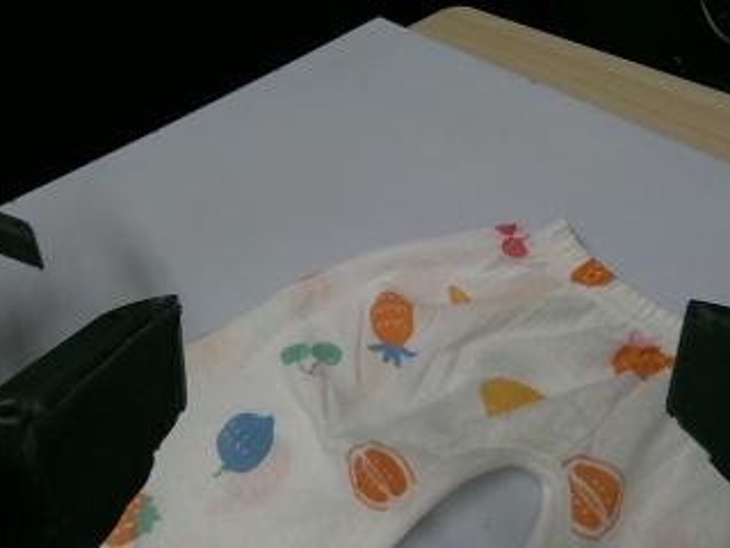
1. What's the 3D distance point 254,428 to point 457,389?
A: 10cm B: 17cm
A: 10cm
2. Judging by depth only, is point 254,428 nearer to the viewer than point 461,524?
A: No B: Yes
A: No
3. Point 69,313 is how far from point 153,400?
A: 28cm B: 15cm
A: 28cm
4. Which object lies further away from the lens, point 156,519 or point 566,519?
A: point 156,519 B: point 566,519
A: point 156,519
